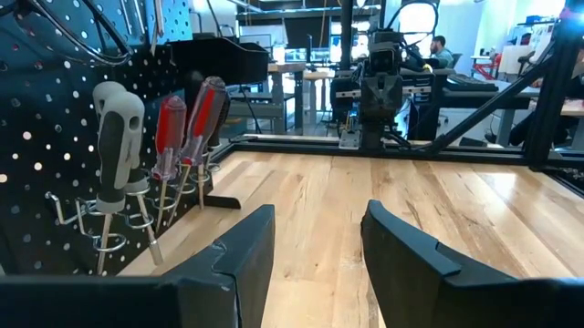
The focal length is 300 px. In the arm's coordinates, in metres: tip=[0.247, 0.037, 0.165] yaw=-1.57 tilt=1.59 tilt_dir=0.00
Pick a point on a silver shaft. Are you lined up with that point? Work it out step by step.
Silver shaft: at (108, 215)
Where the gripper would land if lowered vertically: below the picture
Gap right in the picture ~ -0.168 m
Gap up in the picture ~ 0.121 m
Picture right, in the arm's axes = (cos(yaw), sin(yaw)) = (cos(-1.57), sin(-1.57)) = (0.001, -1.000)
Picture up, in the arm's axes = (-sin(yaw), cos(yaw)) = (1.000, 0.001)
Move = gap right * picture right + gap up * picture up = -0.168 * (0.001, -1.000) + 0.121 * (1.000, 0.001) = (0.121, 0.168) m
New position = tip + move = (0.247, 0.037) + (0.121, 0.168) = (0.368, 0.205) m
Length of the move = sqrt(0.121**2 + 0.168**2) = 0.207 m
Lined up (within 0.02 m)? 0.207 >= 0.02, so no
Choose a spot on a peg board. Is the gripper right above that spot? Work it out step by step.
Peg board: at (49, 156)
Where the gripper would land if lowered vertically: below the picture
Gap right in the picture ~ -0.208 m
Gap up in the picture ~ 0.128 m
Picture right, in the arm's axes = (cos(yaw), sin(yaw)) = (cos(-1.57), sin(-1.57)) = (0.001, -1.000)
Picture up, in the arm's axes = (-sin(yaw), cos(yaw)) = (1.000, 0.001)
Move = gap right * picture right + gap up * picture up = -0.208 * (0.001, -1.000) + 0.128 * (1.000, 0.001) = (0.128, 0.208) m
New position = tip + move = (0.247, 0.037) + (0.128, 0.208) = (0.375, 0.245) m
Length of the move = sqrt(0.128**2 + 0.208**2) = 0.244 m
Lined up (within 0.02 m)? 0.244 >= 0.02, so no
